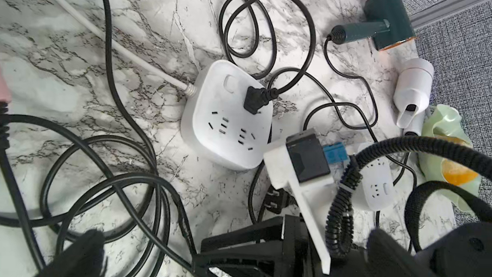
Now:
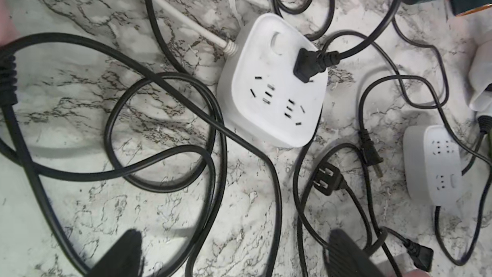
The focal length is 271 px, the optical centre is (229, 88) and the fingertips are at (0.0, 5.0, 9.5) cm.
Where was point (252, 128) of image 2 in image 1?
[212, 156]
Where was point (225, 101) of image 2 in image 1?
[187, 135]
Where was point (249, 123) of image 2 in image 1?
[209, 151]
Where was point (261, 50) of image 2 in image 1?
[216, 90]
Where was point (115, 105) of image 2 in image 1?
[91, 144]
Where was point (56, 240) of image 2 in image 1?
[41, 267]
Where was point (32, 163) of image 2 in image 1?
[20, 199]
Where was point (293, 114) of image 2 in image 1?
[245, 141]
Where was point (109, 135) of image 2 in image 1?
[87, 170]
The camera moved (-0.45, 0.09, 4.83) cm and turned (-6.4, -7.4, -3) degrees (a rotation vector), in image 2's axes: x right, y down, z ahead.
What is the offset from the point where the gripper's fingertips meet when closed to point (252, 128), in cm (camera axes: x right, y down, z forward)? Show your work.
Same point in image 1: (212, 156)
Lens distortion: small
With the camera's turn undone = (212, 156) rotated by (6.4, 7.4, 3) degrees = (244, 124)
Shift in x = 244 - 252 = -8 px, too small to triangulate
Estimated depth: about 22.3 cm
Right of the camera: about 1.9 cm
Down from the camera: about 3.1 cm
From the fingertips = (right, down, depth) - fingertips = (1.9, 3.1, 22.3) - (0.0, 5.0, 9.5) = (1.9, -1.9, 12.8) cm
Between the fingers? no
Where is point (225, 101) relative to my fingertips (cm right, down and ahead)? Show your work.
Same point in image 1: (187, 135)
Lens distortion: small
With the camera's turn undone = (187, 135) rotated by (6.4, 7.4, 3) degrees = (221, 103)
Shift in x = 221 - 225 = -4 px, too small to triangulate
Estimated depth: about 22.1 cm
Right of the camera = (x - centre x) * depth / focal length = (225 - 229) * 22.1 / 271 = -0.3 cm
Down from the camera = (y - centre y) * depth / focal length = (101 - 88) * 22.1 / 271 = 1.1 cm
From the fingertips = (right, down, depth) - fingertips = (-0.3, 1.1, 22.1) - (0.0, 5.0, 9.5) = (-0.3, -3.9, 12.6) cm
Between the fingers? no
